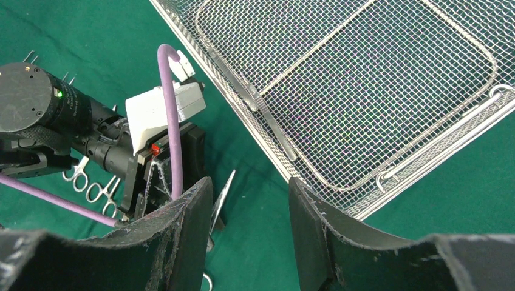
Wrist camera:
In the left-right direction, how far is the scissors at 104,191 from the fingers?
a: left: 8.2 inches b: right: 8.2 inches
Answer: a
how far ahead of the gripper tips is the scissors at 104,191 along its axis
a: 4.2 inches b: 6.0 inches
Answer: a
